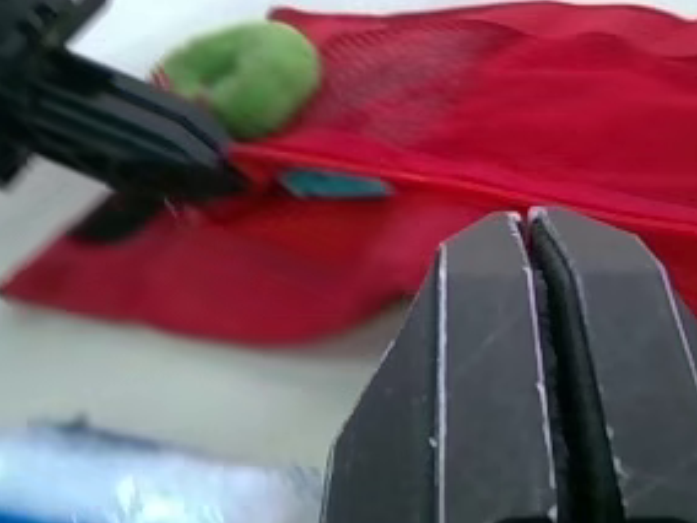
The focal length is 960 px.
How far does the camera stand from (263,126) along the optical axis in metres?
0.32

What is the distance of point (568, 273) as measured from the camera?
76 mm

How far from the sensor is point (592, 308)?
0.235 ft

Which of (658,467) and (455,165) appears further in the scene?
(455,165)

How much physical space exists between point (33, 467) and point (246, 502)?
48 mm

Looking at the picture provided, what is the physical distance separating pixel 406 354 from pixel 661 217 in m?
0.17

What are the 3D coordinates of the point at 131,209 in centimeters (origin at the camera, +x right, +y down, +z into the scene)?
(-7.1, -1.8, 32.3)

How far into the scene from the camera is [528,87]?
0.30 metres

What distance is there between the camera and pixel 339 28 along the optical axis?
0.37 meters

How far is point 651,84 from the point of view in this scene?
0.29m

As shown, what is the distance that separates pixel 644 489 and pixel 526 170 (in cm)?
22.0

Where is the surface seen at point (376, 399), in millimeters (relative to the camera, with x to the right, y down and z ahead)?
(2, 10, 68)

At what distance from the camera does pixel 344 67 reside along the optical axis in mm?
345

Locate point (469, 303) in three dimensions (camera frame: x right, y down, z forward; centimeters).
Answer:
(0.9, 0.3, 7.4)

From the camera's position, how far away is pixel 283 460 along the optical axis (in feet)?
0.76

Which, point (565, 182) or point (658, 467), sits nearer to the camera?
point (658, 467)

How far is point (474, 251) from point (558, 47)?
0.832 feet

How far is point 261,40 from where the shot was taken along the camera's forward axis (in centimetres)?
32.6

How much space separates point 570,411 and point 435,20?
31.2cm

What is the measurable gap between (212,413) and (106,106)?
102 millimetres
